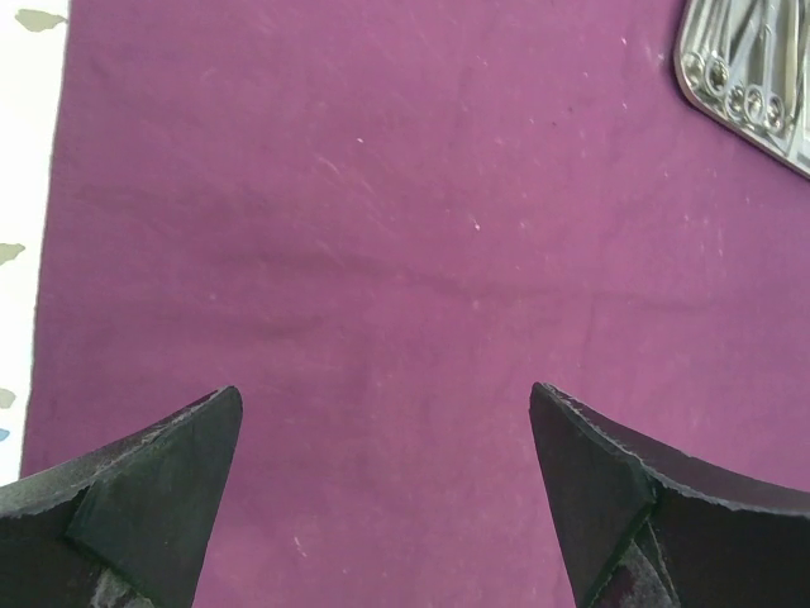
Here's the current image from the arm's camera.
the maroon cloth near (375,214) fingertip range: 6 inches.
